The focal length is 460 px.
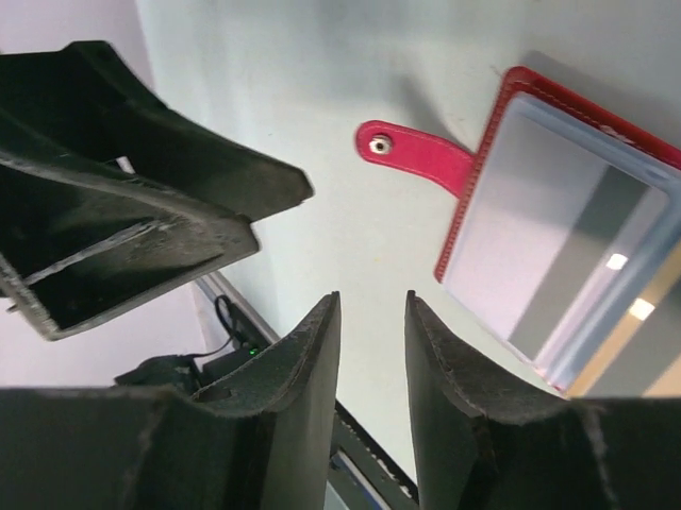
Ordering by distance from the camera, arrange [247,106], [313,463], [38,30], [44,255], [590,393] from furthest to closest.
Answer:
[38,30], [247,106], [44,255], [590,393], [313,463]

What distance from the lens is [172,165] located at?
211 millimetres

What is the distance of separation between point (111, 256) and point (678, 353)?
18.3 cm

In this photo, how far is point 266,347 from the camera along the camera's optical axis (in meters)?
0.50

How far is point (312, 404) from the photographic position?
80 mm

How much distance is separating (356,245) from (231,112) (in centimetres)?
18.6

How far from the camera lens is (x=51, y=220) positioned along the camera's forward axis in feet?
0.55

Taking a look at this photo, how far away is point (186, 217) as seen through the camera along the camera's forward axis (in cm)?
15.5

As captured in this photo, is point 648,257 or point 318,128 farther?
point 318,128

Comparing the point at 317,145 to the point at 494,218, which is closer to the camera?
the point at 494,218

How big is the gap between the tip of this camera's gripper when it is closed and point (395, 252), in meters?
0.11

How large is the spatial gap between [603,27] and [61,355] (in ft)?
2.61

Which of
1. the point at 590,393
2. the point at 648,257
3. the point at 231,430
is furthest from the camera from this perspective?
the point at 590,393

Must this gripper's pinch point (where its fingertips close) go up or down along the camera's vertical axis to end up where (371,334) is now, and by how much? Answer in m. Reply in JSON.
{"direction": "down", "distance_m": 0.036}

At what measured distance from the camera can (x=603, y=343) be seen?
13.8 cm

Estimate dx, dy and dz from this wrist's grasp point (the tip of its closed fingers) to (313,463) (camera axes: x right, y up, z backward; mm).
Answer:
(-15, -21, 65)

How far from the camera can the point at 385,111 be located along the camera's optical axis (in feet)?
0.73

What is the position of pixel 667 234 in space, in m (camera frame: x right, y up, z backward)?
(0.089, 0.006, -0.117)

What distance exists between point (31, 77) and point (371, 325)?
0.712 ft

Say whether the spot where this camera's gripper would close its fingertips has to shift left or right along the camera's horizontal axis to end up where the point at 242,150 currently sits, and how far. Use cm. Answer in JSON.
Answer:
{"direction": "left", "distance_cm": 5.2}

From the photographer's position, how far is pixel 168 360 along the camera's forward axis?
1.585ft

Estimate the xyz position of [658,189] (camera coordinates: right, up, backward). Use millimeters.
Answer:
(88, 18, -119)

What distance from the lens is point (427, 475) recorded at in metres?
0.09

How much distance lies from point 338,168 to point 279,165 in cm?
8.2

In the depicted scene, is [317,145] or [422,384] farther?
[317,145]

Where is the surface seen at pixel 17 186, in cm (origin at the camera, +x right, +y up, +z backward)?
(-11.1, 2.4, -16.5)

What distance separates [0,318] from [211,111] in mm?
453
